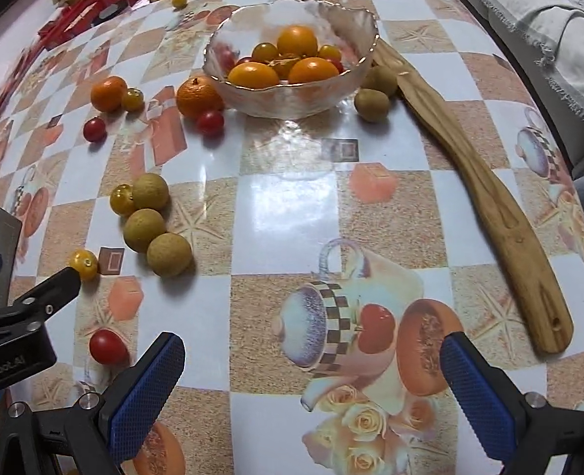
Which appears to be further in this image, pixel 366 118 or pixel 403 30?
pixel 403 30

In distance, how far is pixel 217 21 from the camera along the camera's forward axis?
0.934 feet

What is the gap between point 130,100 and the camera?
22.8 centimetres

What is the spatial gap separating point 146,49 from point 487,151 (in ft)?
1.226

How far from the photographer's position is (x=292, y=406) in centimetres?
14.3

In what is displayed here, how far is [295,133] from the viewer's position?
205mm

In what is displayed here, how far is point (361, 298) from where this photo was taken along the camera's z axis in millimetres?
159

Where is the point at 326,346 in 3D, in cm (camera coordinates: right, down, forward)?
(1.8, 5.7, 15.2)

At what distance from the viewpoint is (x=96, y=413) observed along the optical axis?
59mm

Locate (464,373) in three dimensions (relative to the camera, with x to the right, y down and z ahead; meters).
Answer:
(0.056, 0.044, 0.081)

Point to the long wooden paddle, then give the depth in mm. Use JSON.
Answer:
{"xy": [491, 203], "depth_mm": 156}

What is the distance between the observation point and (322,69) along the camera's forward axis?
7.19 inches

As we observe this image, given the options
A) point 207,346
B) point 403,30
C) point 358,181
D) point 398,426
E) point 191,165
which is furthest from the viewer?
point 403,30

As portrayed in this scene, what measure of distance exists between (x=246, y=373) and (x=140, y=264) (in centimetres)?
9.9

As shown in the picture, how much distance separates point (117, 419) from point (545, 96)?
3.648ft

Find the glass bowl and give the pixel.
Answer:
[347,26]

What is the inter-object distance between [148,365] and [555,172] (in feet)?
0.884

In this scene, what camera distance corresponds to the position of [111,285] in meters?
0.182

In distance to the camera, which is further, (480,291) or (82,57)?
(82,57)
